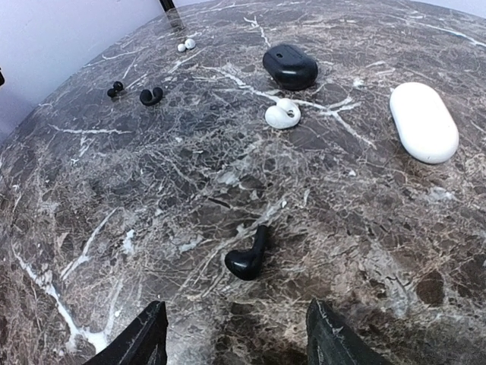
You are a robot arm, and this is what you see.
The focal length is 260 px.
wrist-cam gripper alignment to the white earbud seen at column 283, row 113 - Right 3.2 centimeters; up 5.6 centimeters
finger alignment to the closed black case seen at column 290, row 65 - Right 4.4 centimeters; up 9.0 centimeters
the black stemmed earbud seen at column 247, row 258 offset from gripper (L/R) - Right 0.5 centimeters
Image-frame vertical shift to point the jaws at the closed white case seen at column 422, row 122 - Up
lateral correction for the closed white case seen at column 422, row 122 - Right 10.8 centimeters
the small black bud lateral side vs the fingertips - Left
